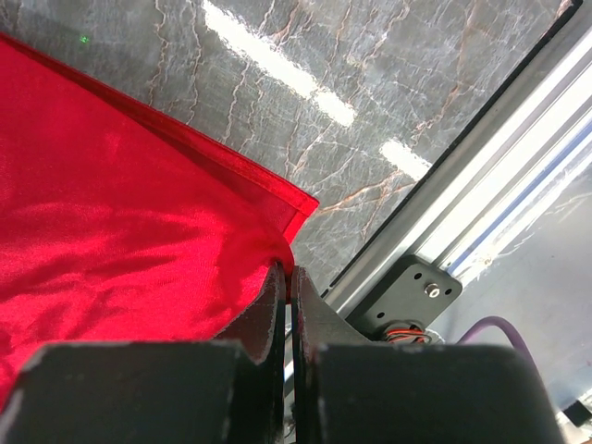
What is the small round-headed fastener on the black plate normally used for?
Holding parts together

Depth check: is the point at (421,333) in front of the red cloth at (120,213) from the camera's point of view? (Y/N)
N

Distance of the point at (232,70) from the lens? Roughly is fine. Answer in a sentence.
It's 16 centimeters away.

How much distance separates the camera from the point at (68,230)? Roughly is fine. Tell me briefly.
Maybe 17 centimeters.

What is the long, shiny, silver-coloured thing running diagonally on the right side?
It is a metal rail or beam.

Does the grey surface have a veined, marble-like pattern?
Yes, the grey surface has a veined, marble-like pattern.

